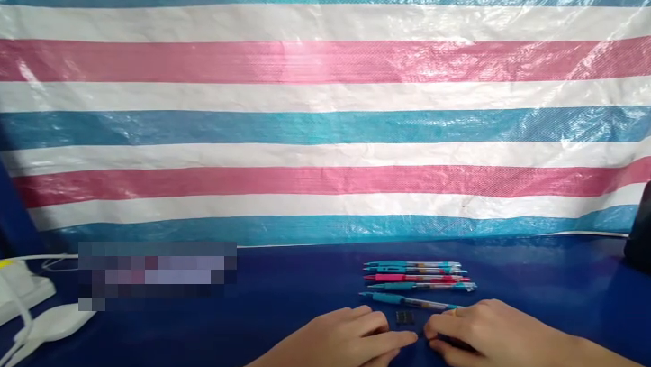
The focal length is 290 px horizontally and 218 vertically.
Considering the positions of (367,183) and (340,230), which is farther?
(340,230)

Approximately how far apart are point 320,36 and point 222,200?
422mm

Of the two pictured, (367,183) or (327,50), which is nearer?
(327,50)

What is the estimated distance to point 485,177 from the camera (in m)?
0.47

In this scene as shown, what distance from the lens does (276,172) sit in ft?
1.86

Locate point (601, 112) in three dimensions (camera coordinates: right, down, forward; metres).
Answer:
(0.425, -0.141, 0.346)

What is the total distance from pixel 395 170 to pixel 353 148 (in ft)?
0.31

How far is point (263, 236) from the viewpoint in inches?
25.42

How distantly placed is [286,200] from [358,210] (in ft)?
0.45

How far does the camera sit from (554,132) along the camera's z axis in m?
0.39

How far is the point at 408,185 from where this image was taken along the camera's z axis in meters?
0.52

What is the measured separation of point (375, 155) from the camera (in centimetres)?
50.0

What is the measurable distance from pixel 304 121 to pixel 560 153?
429 millimetres

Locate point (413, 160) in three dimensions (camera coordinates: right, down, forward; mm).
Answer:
(152, -50, 491)

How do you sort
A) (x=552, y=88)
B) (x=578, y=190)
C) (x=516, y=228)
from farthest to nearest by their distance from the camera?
1. (x=516, y=228)
2. (x=578, y=190)
3. (x=552, y=88)

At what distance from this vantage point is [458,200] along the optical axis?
499 millimetres

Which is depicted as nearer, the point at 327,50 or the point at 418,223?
the point at 327,50

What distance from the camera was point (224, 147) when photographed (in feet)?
1.85

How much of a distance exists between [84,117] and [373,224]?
1.738 feet

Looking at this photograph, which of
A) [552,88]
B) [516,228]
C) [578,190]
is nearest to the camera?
[552,88]

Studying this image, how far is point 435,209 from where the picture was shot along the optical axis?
0.52m

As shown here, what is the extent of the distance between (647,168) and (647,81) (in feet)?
0.78

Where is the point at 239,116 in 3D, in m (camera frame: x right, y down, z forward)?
(-0.137, -0.146, 0.509)
